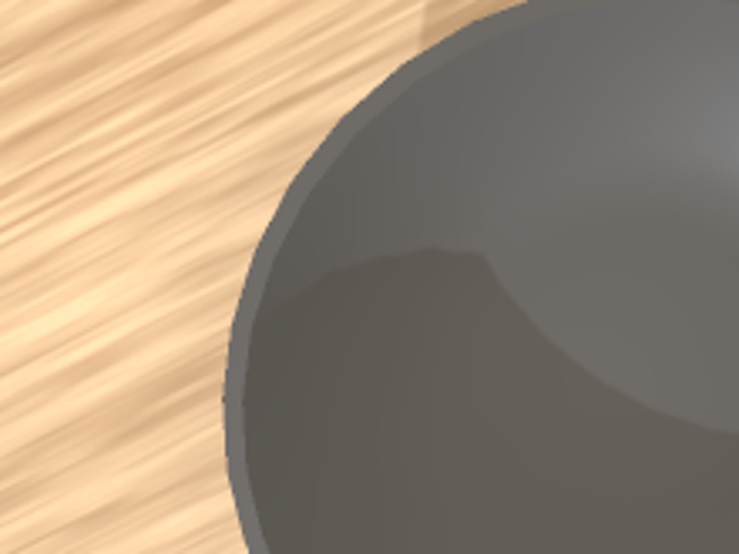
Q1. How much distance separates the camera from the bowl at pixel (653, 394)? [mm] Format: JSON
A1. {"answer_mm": 204}

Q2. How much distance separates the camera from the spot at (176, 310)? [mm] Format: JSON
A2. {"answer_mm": 212}

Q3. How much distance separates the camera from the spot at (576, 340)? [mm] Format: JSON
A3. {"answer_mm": 203}

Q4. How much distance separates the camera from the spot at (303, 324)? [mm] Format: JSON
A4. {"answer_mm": 190}

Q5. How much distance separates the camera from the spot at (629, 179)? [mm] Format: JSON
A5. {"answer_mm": 198}

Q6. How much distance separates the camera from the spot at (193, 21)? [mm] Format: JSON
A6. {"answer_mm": 204}

